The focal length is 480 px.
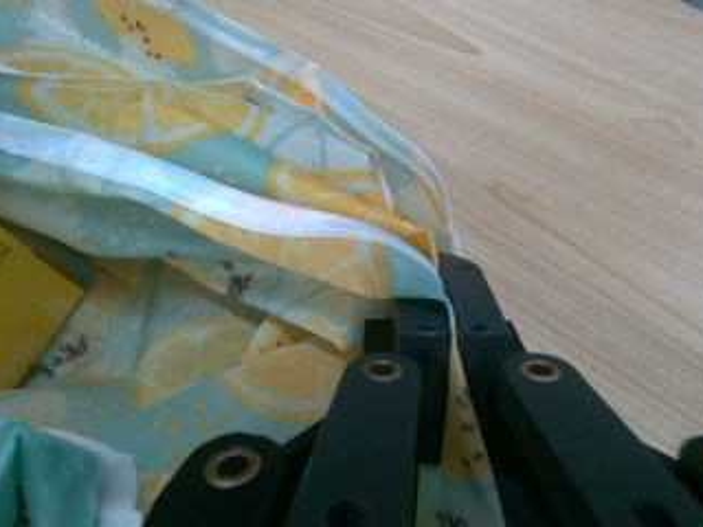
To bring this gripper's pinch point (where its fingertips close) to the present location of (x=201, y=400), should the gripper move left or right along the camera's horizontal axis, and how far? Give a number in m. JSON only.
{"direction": "left", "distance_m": 0.048}

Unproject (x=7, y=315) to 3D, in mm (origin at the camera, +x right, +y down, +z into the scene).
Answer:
(-84, 13, 124)

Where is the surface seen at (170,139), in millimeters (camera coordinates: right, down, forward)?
(-45, -31, 123)

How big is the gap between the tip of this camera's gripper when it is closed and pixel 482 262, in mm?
37

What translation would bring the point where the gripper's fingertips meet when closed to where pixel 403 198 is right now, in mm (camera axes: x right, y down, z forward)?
(-2, -26, 32)

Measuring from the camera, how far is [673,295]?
13.2 centimetres

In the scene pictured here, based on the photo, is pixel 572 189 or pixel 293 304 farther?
pixel 572 189

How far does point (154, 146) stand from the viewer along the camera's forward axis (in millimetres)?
124

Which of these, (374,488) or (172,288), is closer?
(374,488)

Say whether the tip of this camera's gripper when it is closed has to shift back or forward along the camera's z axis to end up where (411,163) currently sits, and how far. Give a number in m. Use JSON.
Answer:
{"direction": "forward", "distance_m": 0.040}

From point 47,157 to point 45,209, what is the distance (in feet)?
0.122

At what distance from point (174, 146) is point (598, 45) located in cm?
16.4

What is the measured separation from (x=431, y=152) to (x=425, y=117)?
0.053ft

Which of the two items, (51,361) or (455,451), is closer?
(455,451)

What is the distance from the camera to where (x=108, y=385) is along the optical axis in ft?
0.369

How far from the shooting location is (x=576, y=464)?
50 mm

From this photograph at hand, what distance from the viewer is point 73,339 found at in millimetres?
121

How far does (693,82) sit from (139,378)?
208 millimetres

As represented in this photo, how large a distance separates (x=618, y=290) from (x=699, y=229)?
37 mm

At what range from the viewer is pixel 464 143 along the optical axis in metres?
0.162

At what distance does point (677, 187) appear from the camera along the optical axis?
0.148 m

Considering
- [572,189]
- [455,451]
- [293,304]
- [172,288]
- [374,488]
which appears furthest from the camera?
[572,189]

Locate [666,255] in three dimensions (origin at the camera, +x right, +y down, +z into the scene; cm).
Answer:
(9.6, -0.2, 13.8)

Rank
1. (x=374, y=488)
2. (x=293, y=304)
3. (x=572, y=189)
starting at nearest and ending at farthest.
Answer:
(x=374, y=488)
(x=293, y=304)
(x=572, y=189)

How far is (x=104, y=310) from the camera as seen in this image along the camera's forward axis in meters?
0.127

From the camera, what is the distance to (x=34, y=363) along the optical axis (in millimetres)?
114
